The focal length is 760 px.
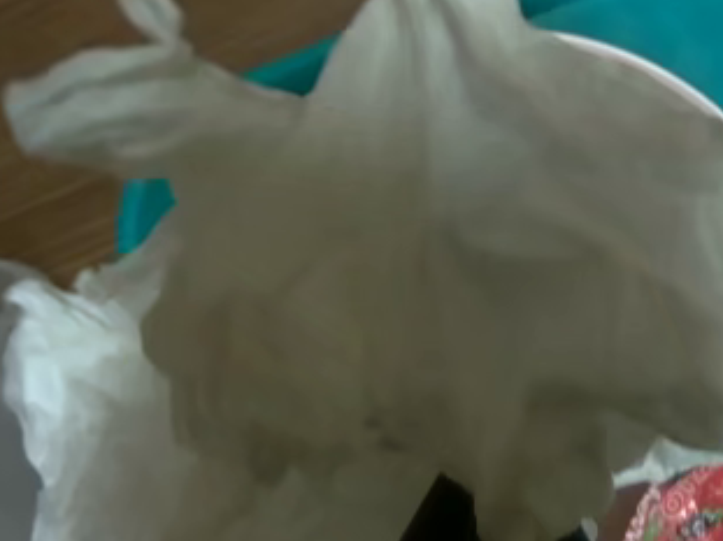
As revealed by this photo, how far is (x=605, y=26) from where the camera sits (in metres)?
0.224

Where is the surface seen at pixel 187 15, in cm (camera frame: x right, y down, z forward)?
(-5.4, -8.2, 25.0)

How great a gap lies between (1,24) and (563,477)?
24.7 centimetres

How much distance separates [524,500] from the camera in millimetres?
78

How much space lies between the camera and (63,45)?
0.843ft

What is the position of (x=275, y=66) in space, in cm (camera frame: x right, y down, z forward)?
(-2.5, -6.2, 23.2)

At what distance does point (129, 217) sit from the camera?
238mm

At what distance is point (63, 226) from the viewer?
0.260 metres

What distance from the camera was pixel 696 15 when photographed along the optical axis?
8.63 inches

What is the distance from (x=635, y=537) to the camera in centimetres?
19.6

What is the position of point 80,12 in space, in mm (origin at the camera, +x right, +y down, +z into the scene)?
(-88, -83, 256)

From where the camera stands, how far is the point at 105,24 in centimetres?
25.4

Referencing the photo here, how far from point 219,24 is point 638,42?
0.133m

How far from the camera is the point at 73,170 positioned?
0.258m
